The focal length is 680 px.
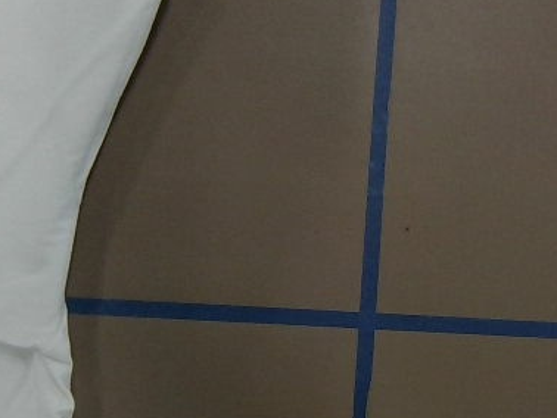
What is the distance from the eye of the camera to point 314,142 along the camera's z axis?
0.41 metres

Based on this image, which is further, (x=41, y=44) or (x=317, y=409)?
(x=41, y=44)

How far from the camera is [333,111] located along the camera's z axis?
41.7 cm

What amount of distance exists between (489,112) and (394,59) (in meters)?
0.07

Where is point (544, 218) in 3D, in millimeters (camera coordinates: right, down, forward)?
(162, 5, 404)

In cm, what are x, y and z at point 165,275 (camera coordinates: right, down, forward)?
(-6.6, 4.0, 40.8)

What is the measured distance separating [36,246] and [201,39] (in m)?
0.16

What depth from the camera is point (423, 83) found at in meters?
0.42

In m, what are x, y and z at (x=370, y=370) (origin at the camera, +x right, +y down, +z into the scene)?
(0.055, 0.096, 0.397)

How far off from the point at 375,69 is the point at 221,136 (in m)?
0.10

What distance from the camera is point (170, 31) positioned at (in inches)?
16.79

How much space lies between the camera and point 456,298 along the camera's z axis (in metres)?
0.40

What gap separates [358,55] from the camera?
42.0 centimetres

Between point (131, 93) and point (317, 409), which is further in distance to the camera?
point (131, 93)

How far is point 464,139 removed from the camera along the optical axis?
412mm

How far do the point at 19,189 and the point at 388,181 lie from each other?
0.708ft

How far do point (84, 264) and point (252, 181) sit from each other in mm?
110

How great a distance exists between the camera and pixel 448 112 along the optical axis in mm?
414

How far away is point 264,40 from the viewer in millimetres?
424

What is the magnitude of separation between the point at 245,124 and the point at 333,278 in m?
0.11
